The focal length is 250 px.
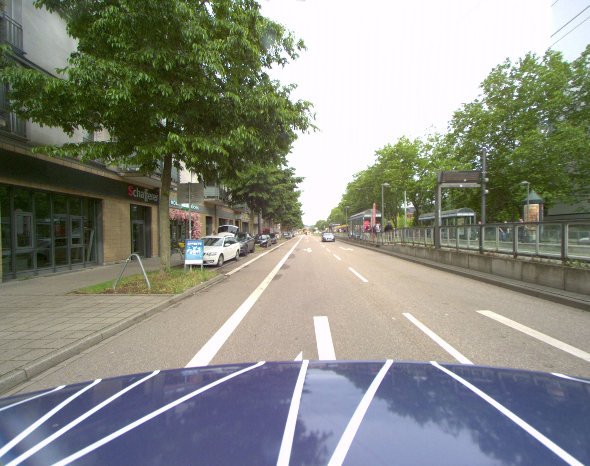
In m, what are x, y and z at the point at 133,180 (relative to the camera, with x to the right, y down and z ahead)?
(-7.91, -2.55, 12.63)

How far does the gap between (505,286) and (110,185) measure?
49.7 feet

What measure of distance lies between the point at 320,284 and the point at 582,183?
112 ft

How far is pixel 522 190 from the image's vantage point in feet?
85.2

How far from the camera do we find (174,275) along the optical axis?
960 centimetres

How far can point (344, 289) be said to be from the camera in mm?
7165

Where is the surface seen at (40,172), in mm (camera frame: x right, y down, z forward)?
(-8373, -2003, 8643)

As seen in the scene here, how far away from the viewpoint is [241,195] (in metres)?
24.3

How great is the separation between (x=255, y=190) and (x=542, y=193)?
1194 inches

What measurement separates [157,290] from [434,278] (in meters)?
8.49

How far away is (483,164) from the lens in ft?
104

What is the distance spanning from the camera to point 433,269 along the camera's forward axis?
29.9ft

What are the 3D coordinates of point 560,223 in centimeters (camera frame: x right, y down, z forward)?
(3614, -130, 3206)

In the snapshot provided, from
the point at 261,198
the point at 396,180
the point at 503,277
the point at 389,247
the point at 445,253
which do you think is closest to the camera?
the point at 503,277

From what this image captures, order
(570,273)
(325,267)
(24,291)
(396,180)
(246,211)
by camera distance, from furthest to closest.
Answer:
(396,180) > (246,211) > (325,267) > (24,291) > (570,273)

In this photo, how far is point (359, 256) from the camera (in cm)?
1541

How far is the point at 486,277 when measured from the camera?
698 cm

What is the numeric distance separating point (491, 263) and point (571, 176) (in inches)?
1328

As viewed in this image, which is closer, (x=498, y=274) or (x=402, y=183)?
(x=498, y=274)

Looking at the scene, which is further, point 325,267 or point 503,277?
point 325,267

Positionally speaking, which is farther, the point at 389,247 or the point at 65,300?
the point at 389,247

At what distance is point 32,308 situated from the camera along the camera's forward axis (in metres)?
5.71

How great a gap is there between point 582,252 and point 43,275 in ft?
77.8
